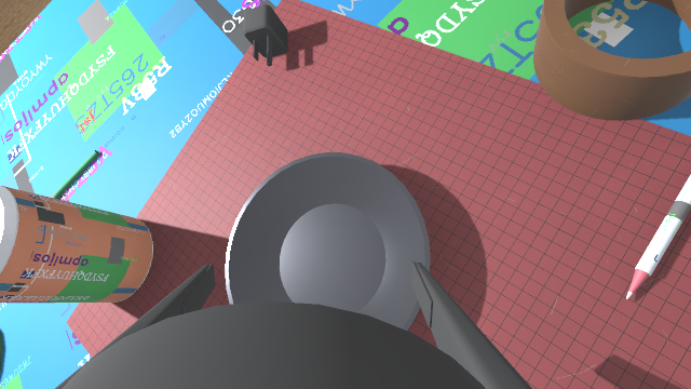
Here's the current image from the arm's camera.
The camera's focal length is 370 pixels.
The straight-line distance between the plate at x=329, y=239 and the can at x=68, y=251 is 18cm.
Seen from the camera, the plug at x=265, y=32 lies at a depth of 30cm.
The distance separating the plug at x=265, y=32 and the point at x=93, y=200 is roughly 24cm.
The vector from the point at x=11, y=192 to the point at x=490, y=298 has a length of 30cm.
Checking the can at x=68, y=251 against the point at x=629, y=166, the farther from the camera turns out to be the can at x=68, y=251.
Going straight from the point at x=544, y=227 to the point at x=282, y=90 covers 23cm.
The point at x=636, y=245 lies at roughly 20cm from the camera.
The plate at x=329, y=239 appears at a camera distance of 26cm.
